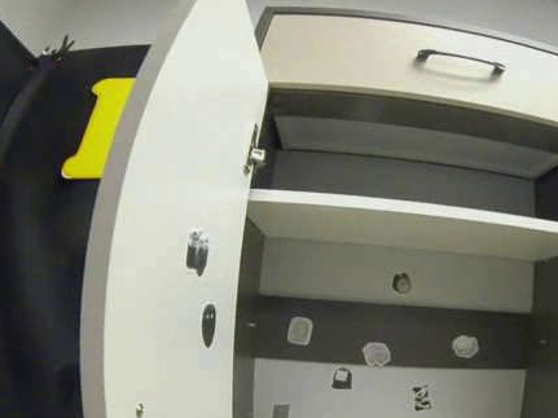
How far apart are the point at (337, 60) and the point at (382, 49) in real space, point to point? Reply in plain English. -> Taking depth into account, the point at (337, 60) and the point at (382, 49) are 2.3 centimeters apart.
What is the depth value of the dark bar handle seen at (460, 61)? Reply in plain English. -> The distance from the camera to the dark bar handle seen at (460, 61) comes out to 18.0 centimeters.
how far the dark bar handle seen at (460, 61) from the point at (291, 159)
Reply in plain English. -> The Euclidean distance from the dark bar handle seen at (460, 61) to the point at (291, 159) measures 12.5 centimeters.
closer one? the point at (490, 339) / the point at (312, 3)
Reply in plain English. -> In this photo, of the point at (490, 339) and the point at (312, 3), the one closer to the camera is the point at (490, 339).
